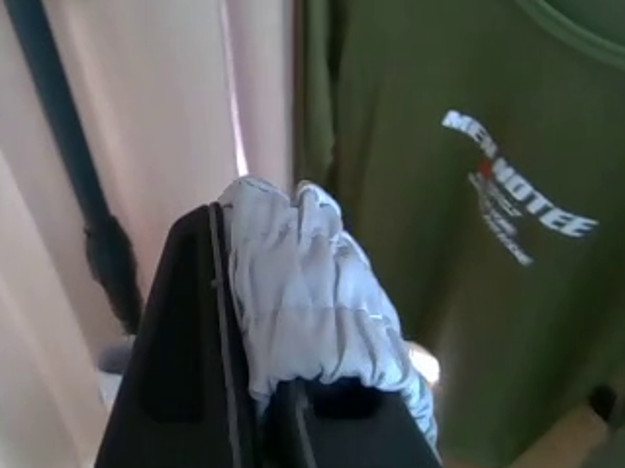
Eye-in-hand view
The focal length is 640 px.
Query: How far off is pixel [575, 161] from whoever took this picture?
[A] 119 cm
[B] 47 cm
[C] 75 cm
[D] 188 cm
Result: B
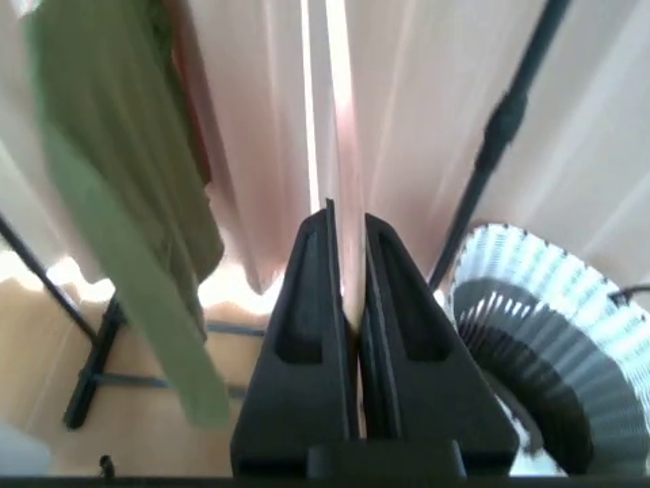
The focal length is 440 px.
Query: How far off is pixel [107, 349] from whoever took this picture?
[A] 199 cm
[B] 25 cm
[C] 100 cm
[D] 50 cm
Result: C
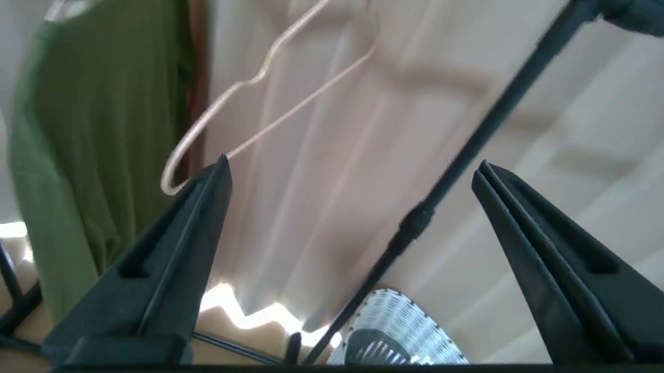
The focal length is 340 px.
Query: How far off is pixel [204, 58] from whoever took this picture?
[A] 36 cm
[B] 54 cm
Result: B
